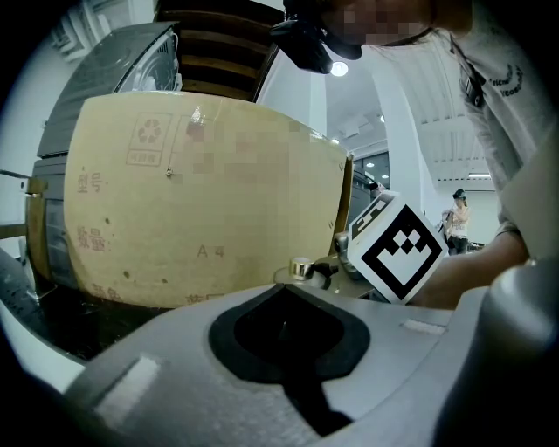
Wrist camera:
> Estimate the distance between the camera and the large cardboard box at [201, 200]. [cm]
14.3 cm.
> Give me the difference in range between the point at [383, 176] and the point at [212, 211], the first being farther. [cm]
432.7 cm.
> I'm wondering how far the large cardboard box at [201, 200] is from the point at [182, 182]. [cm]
3.1 cm.
